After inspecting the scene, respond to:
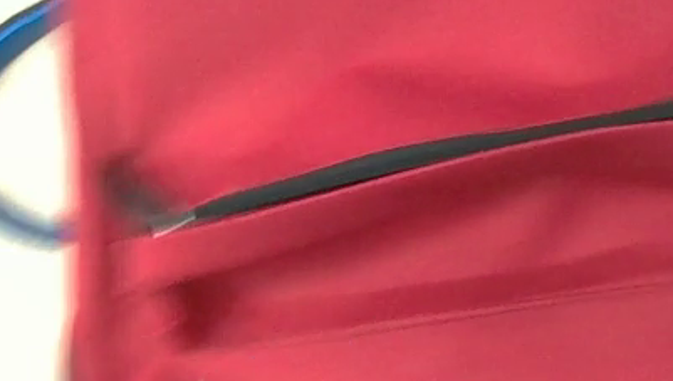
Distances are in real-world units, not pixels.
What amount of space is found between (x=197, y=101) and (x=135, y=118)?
0.86 inches

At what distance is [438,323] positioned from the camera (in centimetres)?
23.8

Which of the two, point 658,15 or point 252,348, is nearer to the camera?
point 658,15

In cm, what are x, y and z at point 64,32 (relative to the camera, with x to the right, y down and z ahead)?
(-9.3, -5.4, 25.7)

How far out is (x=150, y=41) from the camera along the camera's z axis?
0.246m

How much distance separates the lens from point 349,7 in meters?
0.239

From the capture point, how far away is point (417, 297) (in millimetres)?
232

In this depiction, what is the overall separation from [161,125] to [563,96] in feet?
0.430

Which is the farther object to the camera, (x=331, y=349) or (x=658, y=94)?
(x=331, y=349)

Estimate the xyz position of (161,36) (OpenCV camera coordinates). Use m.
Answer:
(-0.057, -0.051, 0.246)

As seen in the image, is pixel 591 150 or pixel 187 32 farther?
pixel 187 32

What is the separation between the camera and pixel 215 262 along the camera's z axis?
8.63 inches

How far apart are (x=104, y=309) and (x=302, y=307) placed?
0.225 ft

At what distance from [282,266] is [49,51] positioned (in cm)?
21.0

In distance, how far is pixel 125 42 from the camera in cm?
24.8

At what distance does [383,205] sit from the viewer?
0.214m

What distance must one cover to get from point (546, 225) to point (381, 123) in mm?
61

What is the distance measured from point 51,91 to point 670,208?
0.968ft

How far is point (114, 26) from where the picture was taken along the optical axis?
249 millimetres

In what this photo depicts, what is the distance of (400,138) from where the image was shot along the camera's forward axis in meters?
0.230

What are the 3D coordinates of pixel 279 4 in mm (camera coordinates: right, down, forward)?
(-18, -60, 241)
